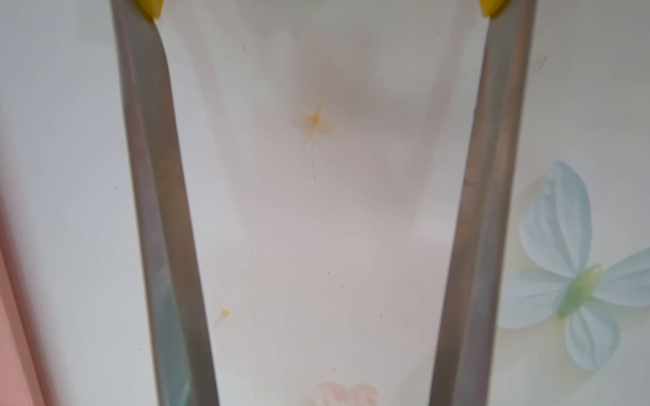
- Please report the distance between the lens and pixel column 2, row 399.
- 0.183 meters, roughly.
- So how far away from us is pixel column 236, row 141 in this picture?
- I'd say 0.160 meters.
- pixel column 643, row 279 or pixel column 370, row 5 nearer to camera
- Going with pixel column 370, row 5.
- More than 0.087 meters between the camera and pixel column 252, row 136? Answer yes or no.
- Yes
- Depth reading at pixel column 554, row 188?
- 0.166 meters.
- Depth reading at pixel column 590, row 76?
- Maybe 0.157 meters.
